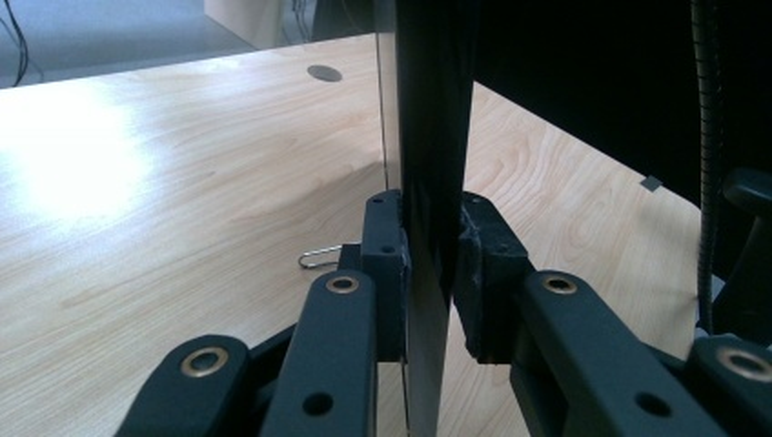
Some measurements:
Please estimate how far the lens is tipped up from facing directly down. 49 deg
